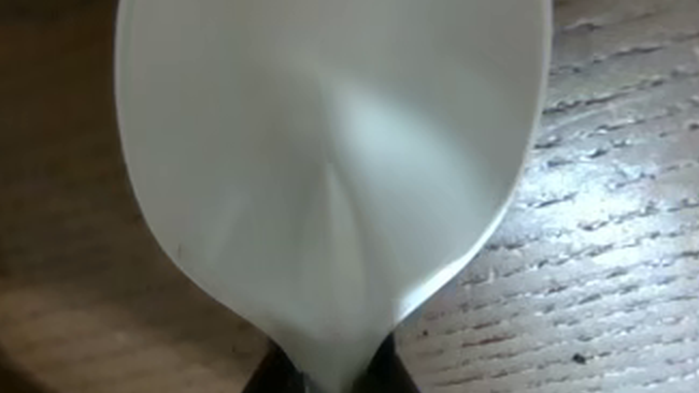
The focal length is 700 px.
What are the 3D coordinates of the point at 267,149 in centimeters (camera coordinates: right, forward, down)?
(-0.9, 7.5, -0.5)

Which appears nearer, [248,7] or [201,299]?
[248,7]

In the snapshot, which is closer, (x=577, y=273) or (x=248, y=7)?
(x=248, y=7)

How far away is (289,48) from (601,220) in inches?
1.61

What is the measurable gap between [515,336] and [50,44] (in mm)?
66

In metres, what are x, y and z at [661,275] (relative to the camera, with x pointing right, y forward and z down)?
(0.037, 0.086, 0.009)

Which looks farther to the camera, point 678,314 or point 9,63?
point 678,314

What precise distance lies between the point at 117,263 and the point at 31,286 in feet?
0.041

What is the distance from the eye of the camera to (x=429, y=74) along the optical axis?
70 mm

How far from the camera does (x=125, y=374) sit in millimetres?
98

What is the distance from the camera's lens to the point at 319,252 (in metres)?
0.082

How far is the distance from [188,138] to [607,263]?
5.1cm

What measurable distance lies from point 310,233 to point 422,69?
23 mm

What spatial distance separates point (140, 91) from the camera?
71mm

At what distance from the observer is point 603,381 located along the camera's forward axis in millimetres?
97

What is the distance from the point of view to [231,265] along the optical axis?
84 millimetres

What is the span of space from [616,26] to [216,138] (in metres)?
0.042

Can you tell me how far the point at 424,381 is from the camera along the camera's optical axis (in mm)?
97

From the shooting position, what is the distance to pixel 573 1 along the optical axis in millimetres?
66

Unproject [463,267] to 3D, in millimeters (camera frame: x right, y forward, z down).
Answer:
(13, 85, 8)

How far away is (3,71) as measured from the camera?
7.0 centimetres
